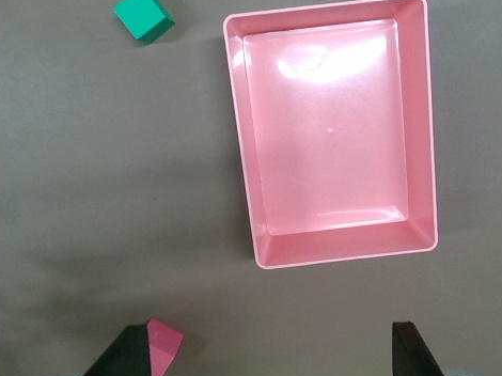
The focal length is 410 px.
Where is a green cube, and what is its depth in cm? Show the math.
Pixel: (140, 11)
Endpoints: (127, 28), (160, 3)
Size in pixels = √((160 - 127)² + (28 - 3)²) = 41 px
True size ≈ 5.4 cm
Depth = focal length × true size / size in pixels = 410 × 5.4 / 41 = 54.0 cm
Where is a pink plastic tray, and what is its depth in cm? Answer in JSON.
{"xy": [332, 79], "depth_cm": 59.3}
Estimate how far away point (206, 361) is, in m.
0.688
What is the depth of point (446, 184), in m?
0.628
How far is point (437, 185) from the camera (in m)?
0.628
